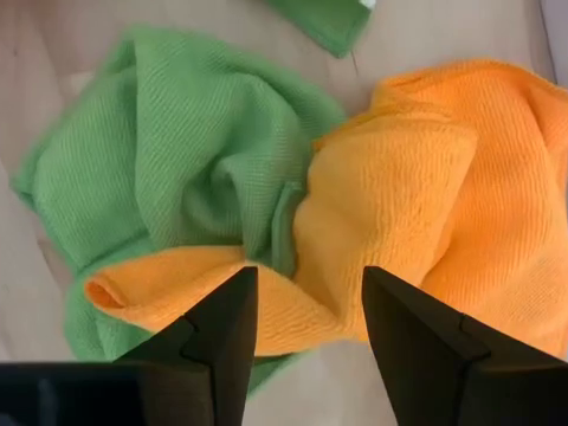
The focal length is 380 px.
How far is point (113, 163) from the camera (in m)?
0.186
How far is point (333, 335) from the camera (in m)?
0.148
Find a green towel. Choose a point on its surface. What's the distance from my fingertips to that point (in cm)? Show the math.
Where the fingertips would meet: at (315, 280), depth ~ 10.9 cm
Green towel: at (176, 154), depth ~ 17.6 cm
Ahead = object depth - fingertip depth = 17.6 - 10.9 = 6.7 cm
Right of the fingertips ~ -5.7 cm
Down from the fingertips ~ -4.7 cm
Straight-line distance = sqrt(ahead**2 + right**2 + down**2) = sqrt(6.7**2 + (-5.7)**2 + (-4.7)**2) = 10.0 cm
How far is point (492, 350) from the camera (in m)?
0.061
